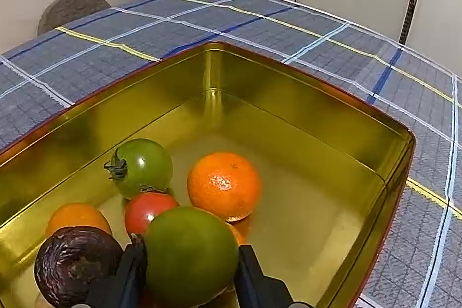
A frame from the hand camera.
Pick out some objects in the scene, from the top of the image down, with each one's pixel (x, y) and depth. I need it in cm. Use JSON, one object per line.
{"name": "green tomato", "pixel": [137, 166], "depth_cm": 16.3}
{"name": "orange tangerine", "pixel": [226, 185], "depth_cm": 15.4}
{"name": "red tomato", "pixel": [139, 212], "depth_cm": 14.8}
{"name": "orange tangerine", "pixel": [76, 214], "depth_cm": 14.4}
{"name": "green tomato", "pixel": [192, 254], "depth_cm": 9.8}

